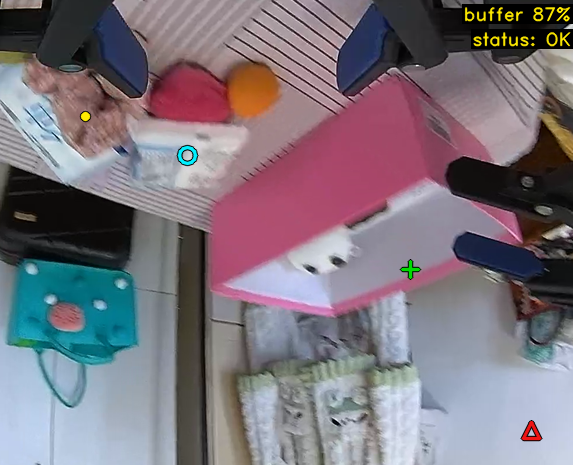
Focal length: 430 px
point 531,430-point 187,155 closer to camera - Point 187,155
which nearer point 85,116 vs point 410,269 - Point 85,116
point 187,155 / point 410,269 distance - 31.0 cm
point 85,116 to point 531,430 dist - 164.9 cm
